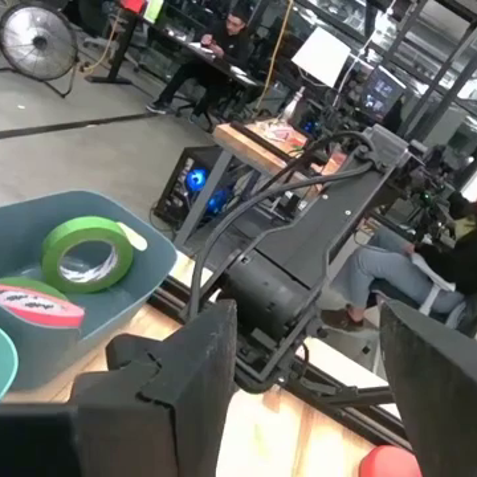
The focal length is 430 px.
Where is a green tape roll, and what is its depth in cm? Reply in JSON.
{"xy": [85, 229], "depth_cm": 55.8}
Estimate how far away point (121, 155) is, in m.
3.057
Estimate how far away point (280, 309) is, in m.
0.307
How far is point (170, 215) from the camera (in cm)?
253.0
